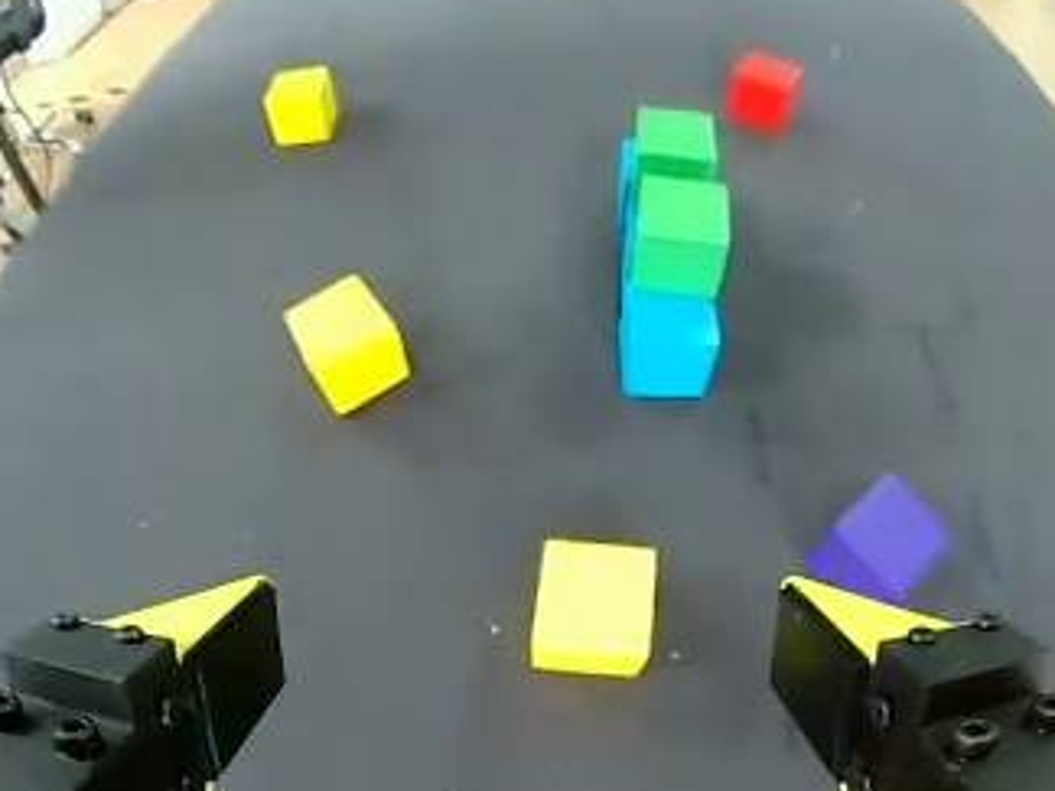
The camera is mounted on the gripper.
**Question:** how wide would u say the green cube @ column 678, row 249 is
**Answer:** ~1.2 inches

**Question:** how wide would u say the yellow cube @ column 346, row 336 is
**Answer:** ~1.3 inches

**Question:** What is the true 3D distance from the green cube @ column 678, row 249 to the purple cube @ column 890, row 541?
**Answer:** ~4.4 inches

